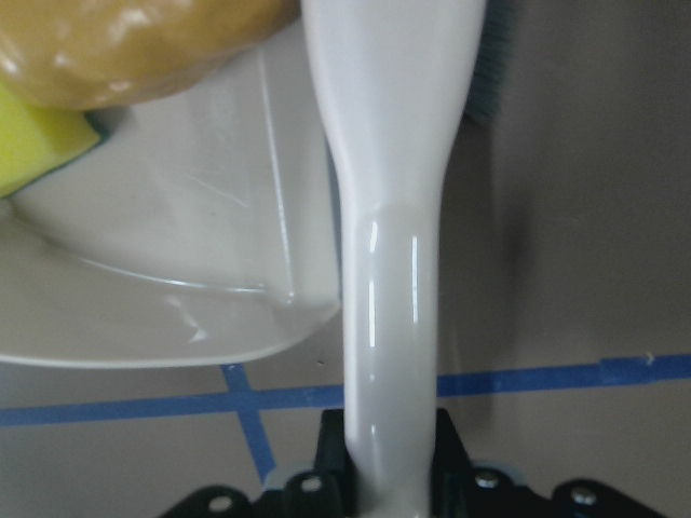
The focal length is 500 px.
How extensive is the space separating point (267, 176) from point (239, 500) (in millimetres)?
95

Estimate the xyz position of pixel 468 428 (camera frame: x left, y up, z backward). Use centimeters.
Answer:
(-4.5, -6.7, -19.3)

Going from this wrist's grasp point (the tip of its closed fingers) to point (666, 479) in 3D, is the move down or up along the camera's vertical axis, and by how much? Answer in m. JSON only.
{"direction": "down", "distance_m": 0.024}

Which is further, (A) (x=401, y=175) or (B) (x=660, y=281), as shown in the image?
(B) (x=660, y=281)

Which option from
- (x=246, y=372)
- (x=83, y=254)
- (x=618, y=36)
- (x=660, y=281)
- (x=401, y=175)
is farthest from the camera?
(x=246, y=372)

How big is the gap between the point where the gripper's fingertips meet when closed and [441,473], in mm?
35

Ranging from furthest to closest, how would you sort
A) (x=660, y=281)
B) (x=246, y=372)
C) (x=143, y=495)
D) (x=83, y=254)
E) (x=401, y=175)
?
(x=143, y=495) → (x=246, y=372) → (x=83, y=254) → (x=660, y=281) → (x=401, y=175)

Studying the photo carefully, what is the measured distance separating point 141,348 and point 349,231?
0.373 feet

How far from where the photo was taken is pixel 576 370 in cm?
17.6

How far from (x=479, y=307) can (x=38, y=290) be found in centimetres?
15.9

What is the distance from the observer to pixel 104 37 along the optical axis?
121 mm

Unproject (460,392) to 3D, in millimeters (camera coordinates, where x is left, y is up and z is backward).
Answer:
(-41, -51, -188)

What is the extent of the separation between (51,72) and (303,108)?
6.6cm

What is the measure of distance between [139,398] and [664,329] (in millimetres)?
207

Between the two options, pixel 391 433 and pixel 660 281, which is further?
pixel 660 281

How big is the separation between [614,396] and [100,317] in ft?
0.622

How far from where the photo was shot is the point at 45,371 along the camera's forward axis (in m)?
0.221

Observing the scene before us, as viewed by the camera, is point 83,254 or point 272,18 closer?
point 272,18

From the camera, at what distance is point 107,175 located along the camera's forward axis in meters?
0.166

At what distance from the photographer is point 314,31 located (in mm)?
110

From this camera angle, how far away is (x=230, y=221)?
168 mm

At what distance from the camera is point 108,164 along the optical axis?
164 mm

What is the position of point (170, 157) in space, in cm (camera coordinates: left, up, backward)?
(5.9, 3.2, -16.2)

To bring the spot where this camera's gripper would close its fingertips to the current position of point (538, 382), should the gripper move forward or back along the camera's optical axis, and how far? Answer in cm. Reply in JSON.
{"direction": "forward", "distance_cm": 2.1}

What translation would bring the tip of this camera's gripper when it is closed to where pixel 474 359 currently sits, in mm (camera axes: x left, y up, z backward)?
(-34, 22, -22)

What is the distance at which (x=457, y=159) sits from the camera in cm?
15.6

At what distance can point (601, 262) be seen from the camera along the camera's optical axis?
16.0cm
